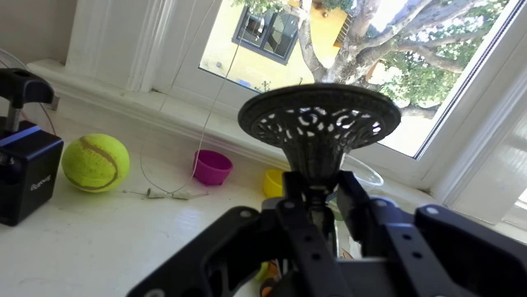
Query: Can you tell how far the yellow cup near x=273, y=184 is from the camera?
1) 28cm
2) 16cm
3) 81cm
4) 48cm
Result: 4
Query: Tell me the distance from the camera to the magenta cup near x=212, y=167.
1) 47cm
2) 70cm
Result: 1
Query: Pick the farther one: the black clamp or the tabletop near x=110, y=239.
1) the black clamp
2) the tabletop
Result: 2
